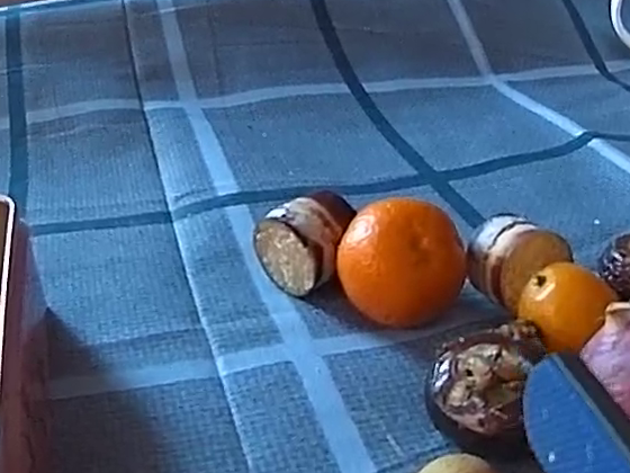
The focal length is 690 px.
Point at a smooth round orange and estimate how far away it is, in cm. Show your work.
Position in the image: (404, 247)
Edges: (336, 262), (466, 262)
Size in the image = 466 − 336 = 130 px
Actual size ≈ 4.6 cm
Distance = focal length × actual size / size in the image = 690 × 4.6 / 130 = 24.4 cm
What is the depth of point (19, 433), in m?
0.160
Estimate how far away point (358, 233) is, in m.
0.236
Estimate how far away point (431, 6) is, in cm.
47.8
